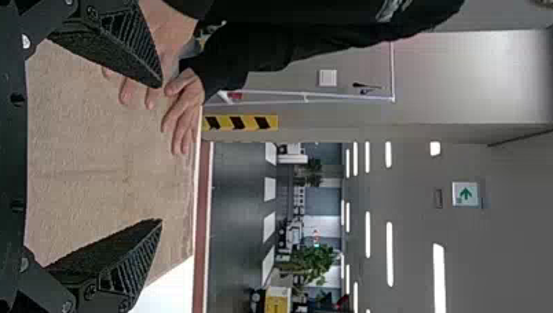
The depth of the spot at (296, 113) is 218 cm.
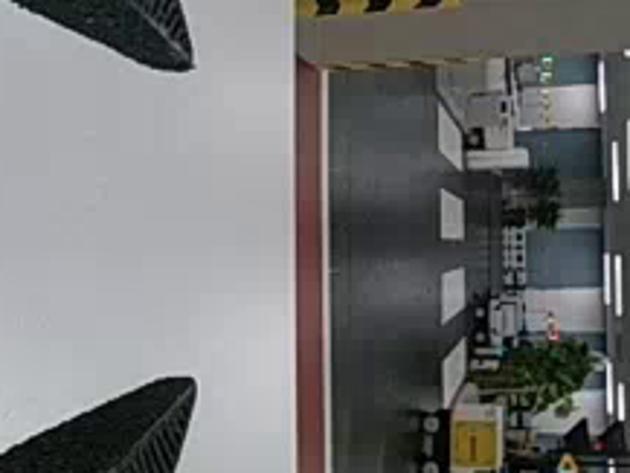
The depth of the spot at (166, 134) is 47 cm.
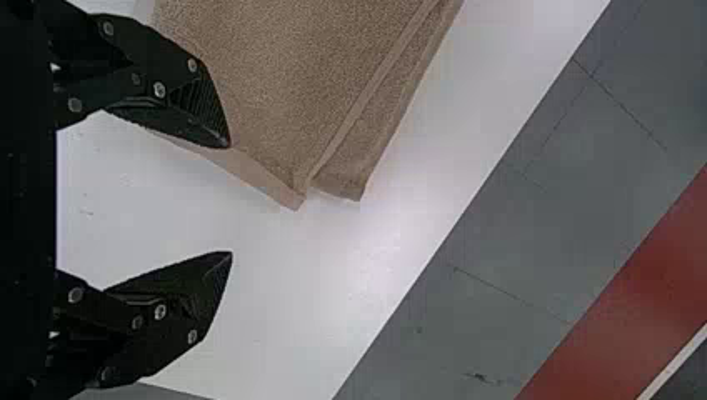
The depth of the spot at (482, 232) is 136 cm.
